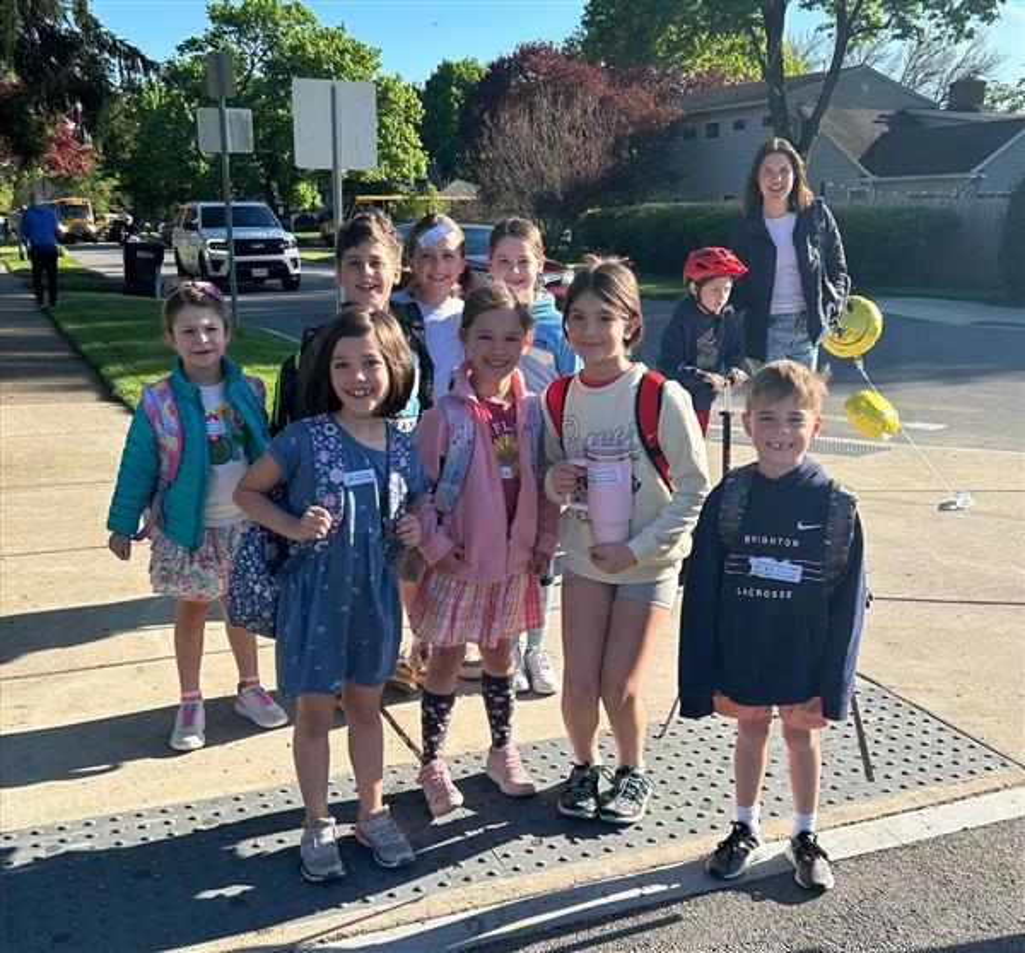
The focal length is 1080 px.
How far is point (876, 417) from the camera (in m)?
4.60
